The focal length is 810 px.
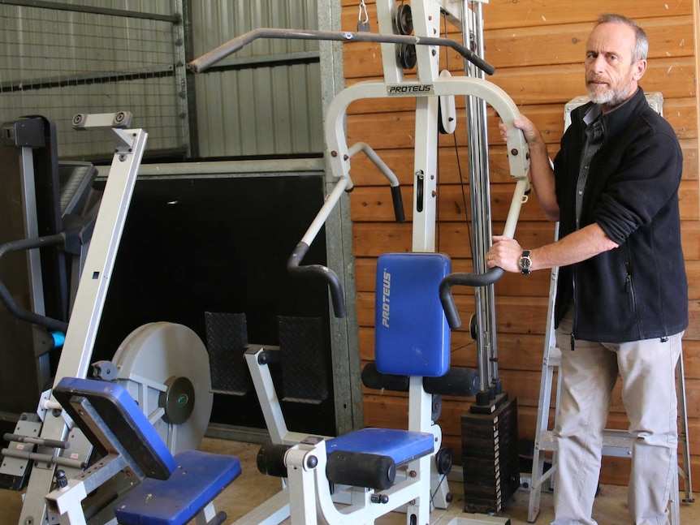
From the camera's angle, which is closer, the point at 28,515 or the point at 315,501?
the point at 315,501

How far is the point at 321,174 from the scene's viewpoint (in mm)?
3725

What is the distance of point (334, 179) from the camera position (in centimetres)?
367

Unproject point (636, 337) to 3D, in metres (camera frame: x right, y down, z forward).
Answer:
(0.89, 0.23, 2.51)

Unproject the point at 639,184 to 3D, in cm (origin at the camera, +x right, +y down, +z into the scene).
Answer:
(86, -23, 239)

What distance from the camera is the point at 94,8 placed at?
4551 millimetres

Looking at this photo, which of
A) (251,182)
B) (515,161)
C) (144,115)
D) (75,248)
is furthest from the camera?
(144,115)

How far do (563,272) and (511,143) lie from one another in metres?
0.47

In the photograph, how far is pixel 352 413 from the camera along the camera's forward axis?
3830 mm

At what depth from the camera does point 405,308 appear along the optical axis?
2824 millimetres

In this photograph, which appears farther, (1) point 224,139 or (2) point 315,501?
(1) point 224,139

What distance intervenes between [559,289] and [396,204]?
2.36ft

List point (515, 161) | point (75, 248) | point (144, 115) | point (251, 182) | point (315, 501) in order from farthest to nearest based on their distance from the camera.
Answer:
point (144, 115), point (251, 182), point (75, 248), point (515, 161), point (315, 501)

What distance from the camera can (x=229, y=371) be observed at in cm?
318

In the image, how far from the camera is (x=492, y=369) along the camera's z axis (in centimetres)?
320

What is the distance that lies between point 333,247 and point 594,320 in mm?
1466

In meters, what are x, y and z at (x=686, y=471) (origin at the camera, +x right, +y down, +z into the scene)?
(1.30, 0.81, 3.12)

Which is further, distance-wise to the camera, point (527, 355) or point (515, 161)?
point (527, 355)

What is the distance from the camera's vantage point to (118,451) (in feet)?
8.20

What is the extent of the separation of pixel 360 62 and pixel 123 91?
2139 mm

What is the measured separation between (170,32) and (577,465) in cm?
362

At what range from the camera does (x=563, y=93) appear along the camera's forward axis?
319cm

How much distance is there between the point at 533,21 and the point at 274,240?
1.56 m
